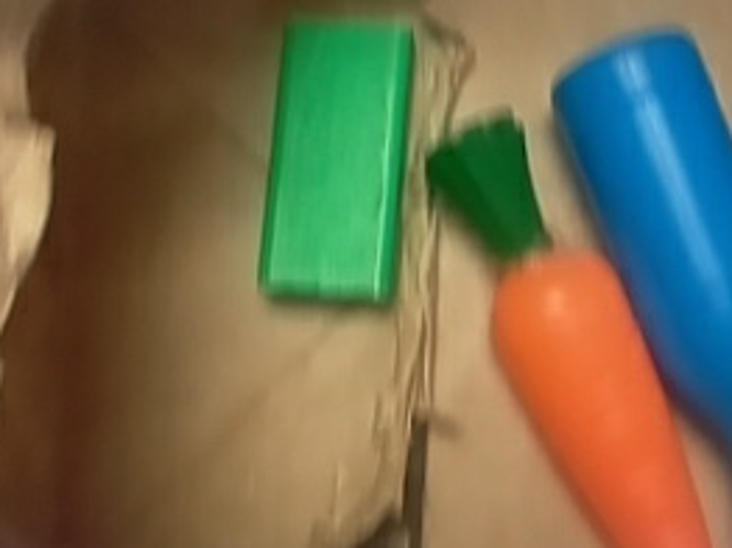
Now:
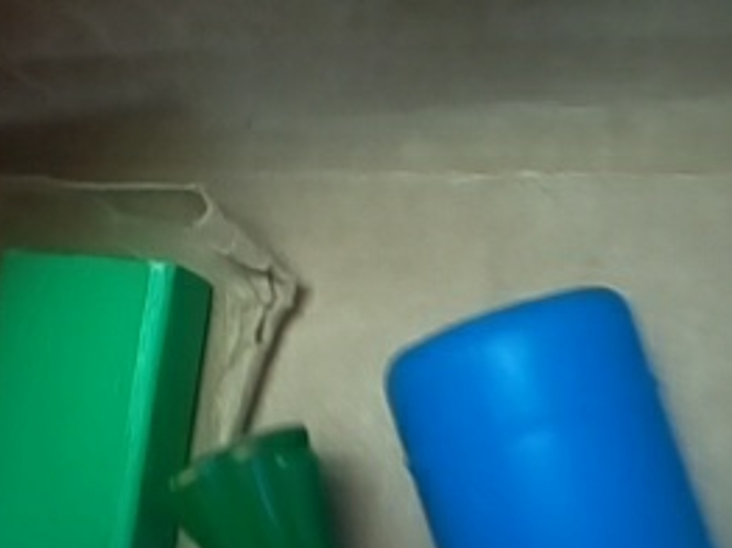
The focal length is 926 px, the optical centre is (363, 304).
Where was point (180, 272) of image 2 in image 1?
[407, 35]
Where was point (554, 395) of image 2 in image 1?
[659, 85]
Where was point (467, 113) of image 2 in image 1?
out of view
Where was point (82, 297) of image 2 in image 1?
[348, 50]
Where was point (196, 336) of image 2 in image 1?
[411, 80]
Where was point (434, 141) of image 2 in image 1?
out of view
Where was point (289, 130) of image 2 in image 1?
out of view
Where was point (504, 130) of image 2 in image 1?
out of view
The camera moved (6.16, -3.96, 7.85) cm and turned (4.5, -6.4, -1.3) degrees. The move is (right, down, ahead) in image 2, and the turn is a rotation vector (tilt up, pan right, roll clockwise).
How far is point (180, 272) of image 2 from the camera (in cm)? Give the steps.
In image 1: (407, 35)
Lens distortion: small
Without the rotation = (407, 35) rotated by (-4.5, 6.4, 1.3) degrees = (515, 112)
Disparity in x = 515 - 180 = 335 px
Pixels from centre = 515 - 363 = 152 px
Depth = (focal length * move right - pixels from centre * move ahead) / disparity = (926 * 6.16 - 152 * 7.85) / 335 = (5704.16 - 1193.2) / 335 = 4510.96 / 335 = 13.5 cm
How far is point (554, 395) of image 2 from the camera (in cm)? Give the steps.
In image 1: (659, 85)
Lens distortion: small
Without the rotation = (659, 85) rotated by (-4.5, 6.4, 1.3) degrees = (776, 161)
Disparity in y = 161 - 395 = -234 px
Pixels from centre = 161 - 304 = -143 px
Depth = (focal length * move down - pixels from centre * move ahead) / disparity = (926 * (-3.96) - (-143) * 7.85) / (-234) = (-3666.96 - (-1122.55)) / (-234) = -2544.41 / (-234) = 10.9 cm
